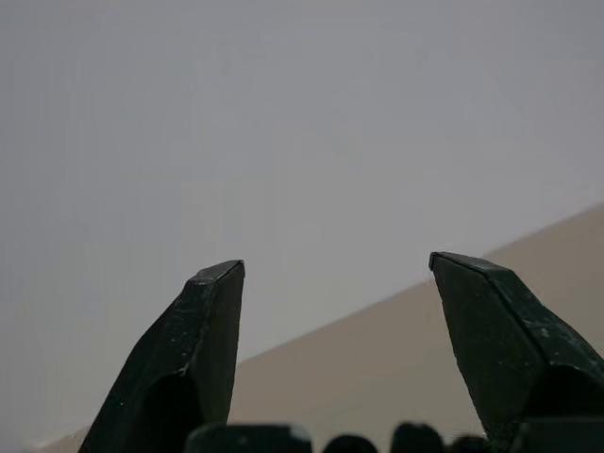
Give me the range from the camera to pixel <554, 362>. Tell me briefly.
The depth is 0.059 metres.
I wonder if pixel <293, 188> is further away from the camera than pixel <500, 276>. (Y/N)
Y
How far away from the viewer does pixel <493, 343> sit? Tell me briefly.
The camera is 0.072 metres from pixel <493, 343>.
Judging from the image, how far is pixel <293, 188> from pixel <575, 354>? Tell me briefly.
About 0.437 metres, straight-line.
